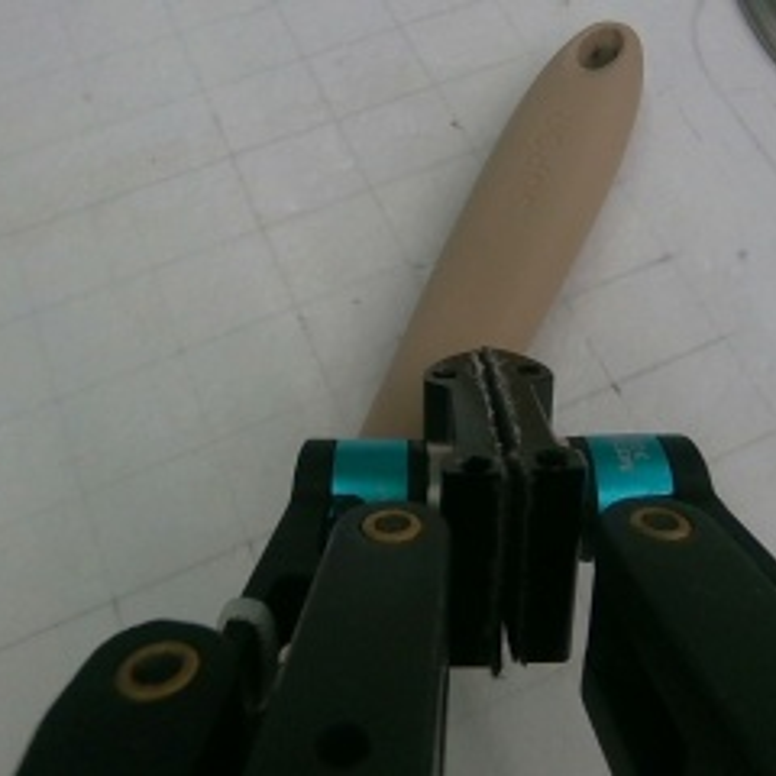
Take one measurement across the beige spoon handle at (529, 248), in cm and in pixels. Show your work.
True size ≈ 2.0 cm
Endpoints: (461, 214), (568, 267)
Size in pixels = √((568 - 461)² + (267 - 214)²) = 119 px
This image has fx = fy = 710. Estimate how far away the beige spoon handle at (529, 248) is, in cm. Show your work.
Depth = focal length × true size / size in pixels = 710 × 2.0 / 119 = 11.9 cm
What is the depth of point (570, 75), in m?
0.127
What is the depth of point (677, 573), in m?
0.060
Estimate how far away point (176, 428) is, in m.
0.127
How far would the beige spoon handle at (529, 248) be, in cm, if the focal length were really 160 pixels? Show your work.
Depth = focal length × true size / size in pixels = 160 × 2.0 / 119 = 2.7 cm
